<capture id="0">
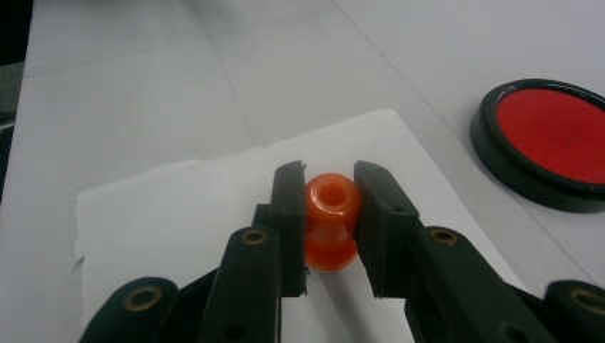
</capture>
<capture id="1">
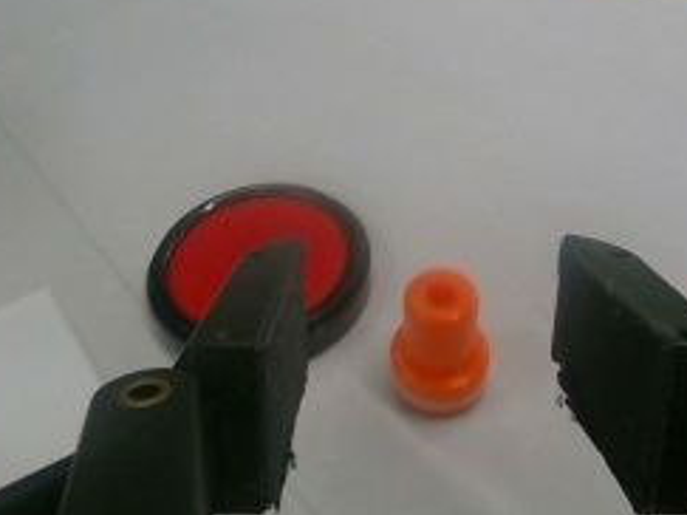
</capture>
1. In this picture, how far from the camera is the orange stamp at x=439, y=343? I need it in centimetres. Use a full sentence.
Seen from the camera, the orange stamp at x=439, y=343 lies at a depth of 15 cm.
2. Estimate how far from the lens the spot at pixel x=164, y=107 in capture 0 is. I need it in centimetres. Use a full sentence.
The camera is separated from the spot at pixel x=164, y=107 in capture 0 by 16 cm.
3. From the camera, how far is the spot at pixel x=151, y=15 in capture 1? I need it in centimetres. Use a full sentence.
The camera sees the spot at pixel x=151, y=15 in capture 1 at a depth of 34 cm.
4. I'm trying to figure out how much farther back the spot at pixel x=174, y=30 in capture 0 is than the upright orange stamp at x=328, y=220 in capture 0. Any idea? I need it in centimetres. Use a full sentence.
Subtracting the depth of the upright orange stamp at x=328, y=220 in capture 0 from that of the spot at pixel x=174, y=30 in capture 0 gives 11 cm.
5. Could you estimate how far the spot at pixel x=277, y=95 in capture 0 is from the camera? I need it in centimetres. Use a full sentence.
Measured from the camera, the spot at pixel x=277, y=95 in capture 0 is 17 cm away.
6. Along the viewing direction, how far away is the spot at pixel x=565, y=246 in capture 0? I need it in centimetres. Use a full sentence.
The estimated depth of the spot at pixel x=565, y=246 in capture 0 from the camera is 12 cm.
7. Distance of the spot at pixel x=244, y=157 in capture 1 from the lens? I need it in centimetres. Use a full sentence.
The image puts the spot at pixel x=244, y=157 in capture 1 at a depth of 25 cm.
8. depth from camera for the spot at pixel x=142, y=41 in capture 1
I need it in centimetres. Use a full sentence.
From the look of it, the spot at pixel x=142, y=41 in capture 1 is 32 cm from the camera.
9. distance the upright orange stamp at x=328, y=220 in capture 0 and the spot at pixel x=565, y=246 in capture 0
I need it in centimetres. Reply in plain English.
Straight-line distance, the upright orange stamp at x=328, y=220 in capture 0 to the spot at pixel x=565, y=246 in capture 0: 10 cm.
